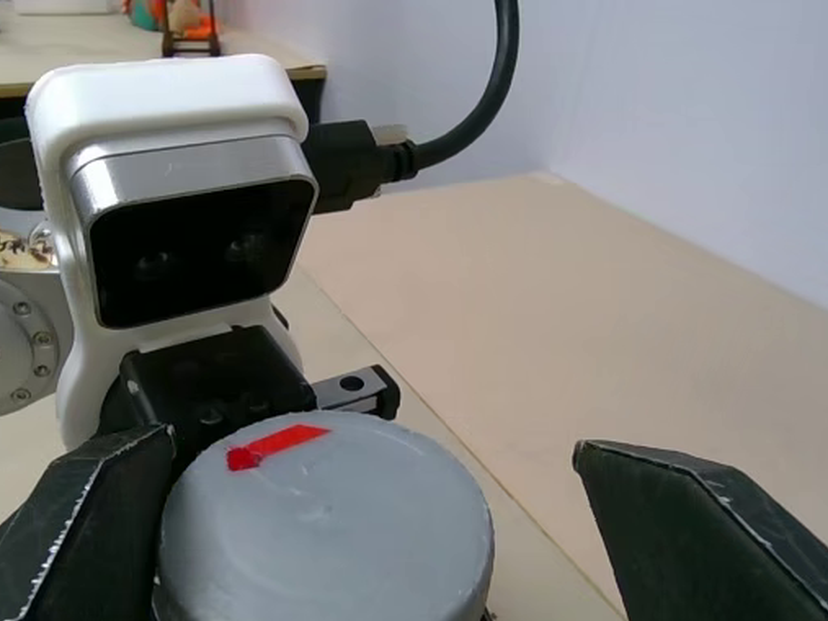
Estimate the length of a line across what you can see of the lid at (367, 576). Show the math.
Physical size ≈ 4.4 cm
Edges: (160, 543), (487, 596)
Size in the image = √((487 - 160)² + (596 - 543)²) = 331 px
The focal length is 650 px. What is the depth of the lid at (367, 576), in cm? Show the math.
Distance from the camera = focal length · physical size / size in the image = 650 · 4.4 / 331 = 8.6 cm
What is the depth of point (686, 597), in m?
0.075
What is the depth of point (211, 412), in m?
0.125
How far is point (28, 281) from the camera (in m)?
0.171
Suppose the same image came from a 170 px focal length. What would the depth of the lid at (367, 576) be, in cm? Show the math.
Distance from the camera = focal length · physical size / size in the image = 170 · 4.4 / 331 = 2.3 cm
